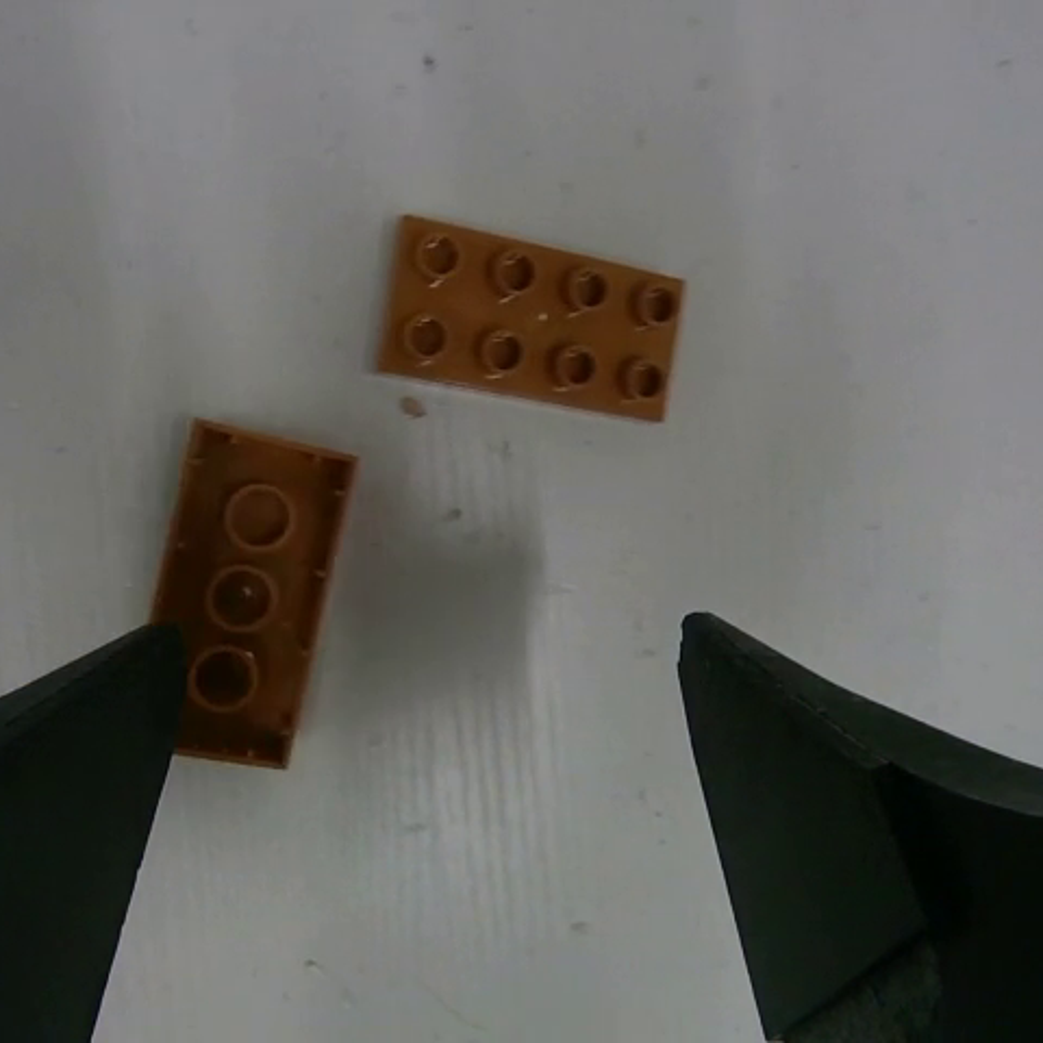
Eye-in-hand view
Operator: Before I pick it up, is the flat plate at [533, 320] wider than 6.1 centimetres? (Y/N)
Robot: N
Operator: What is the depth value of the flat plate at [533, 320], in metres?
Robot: approximately 0.178 metres
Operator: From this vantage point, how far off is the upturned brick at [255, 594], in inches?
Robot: approximately 6.6 inches
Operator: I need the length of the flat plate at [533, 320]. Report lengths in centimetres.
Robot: approximately 6.3 centimetres
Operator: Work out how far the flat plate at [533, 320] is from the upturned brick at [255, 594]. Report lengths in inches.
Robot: approximately 3.1 inches
